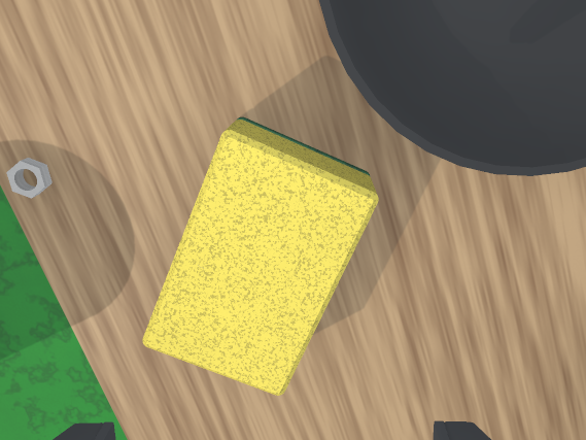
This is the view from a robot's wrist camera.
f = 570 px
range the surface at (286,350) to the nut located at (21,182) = 122 mm.
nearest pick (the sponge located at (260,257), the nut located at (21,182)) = The sponge.
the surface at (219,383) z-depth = 256 mm.
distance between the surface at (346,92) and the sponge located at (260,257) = 71 mm.
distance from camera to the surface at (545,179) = 223 mm.
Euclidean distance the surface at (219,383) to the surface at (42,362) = 78 mm.
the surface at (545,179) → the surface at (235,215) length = 123 mm.
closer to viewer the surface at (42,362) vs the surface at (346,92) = The surface at (346,92).
